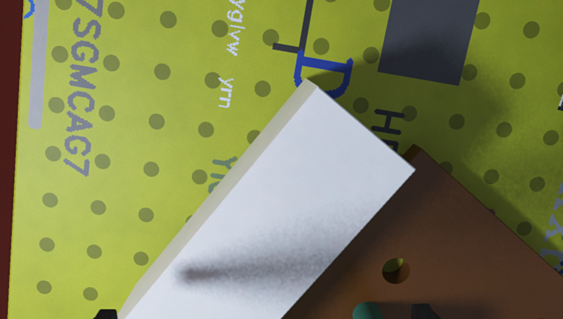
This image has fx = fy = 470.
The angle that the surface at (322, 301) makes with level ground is 0 deg.
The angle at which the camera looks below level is 78 deg.
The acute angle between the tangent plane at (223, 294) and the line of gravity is 90 deg.
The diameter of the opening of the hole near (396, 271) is 16 mm.
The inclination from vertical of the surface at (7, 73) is 0 deg.
